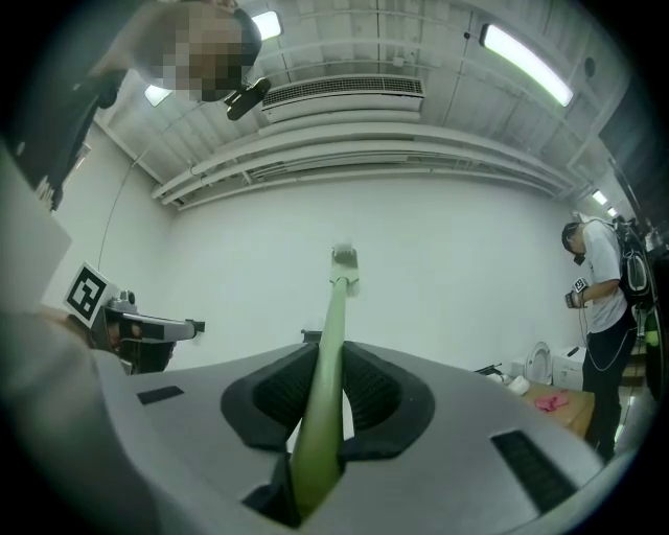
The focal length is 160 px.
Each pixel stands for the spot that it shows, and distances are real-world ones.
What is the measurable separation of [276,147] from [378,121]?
1.010 m

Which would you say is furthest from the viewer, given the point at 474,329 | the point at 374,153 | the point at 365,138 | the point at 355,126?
the point at 374,153

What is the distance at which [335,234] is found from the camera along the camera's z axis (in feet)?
4.558

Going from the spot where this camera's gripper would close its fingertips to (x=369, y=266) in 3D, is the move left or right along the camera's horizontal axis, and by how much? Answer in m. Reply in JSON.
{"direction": "right", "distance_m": 0.301}

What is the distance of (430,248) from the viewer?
4.101 ft

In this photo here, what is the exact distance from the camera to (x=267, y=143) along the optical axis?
3.882 feet

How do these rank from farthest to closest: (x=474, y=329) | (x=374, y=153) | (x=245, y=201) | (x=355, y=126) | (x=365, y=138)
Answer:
1. (x=245, y=201)
2. (x=374, y=153)
3. (x=365, y=138)
4. (x=355, y=126)
5. (x=474, y=329)

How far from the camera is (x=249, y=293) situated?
4.162 ft

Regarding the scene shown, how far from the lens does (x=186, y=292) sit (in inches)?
53.69

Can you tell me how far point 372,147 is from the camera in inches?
50.22

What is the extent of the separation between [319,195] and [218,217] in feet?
4.267

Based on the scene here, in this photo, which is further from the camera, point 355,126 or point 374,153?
point 374,153

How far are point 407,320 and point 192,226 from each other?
2.750 metres

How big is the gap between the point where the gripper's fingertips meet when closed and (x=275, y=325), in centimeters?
120.4

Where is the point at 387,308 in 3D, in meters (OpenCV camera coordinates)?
(0.404, 0.331, 1.115)

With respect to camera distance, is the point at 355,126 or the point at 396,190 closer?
the point at 355,126

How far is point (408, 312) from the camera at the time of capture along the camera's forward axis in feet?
3.562

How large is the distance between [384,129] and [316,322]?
170.0 centimetres

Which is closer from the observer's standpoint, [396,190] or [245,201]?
[396,190]

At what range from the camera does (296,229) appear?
145.8cm

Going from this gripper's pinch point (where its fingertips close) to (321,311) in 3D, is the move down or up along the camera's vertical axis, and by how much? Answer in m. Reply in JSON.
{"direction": "down", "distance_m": 0.304}

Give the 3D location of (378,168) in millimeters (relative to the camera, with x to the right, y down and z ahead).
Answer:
(495, -1031, 1513)

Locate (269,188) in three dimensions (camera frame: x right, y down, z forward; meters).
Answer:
(-0.775, -0.923, 1.737)

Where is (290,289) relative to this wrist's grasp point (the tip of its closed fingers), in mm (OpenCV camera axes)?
(-339, 155, 1133)

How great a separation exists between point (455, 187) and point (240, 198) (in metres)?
2.627

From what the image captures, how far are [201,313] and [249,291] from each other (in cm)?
62.0

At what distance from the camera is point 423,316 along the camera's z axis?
1061 millimetres
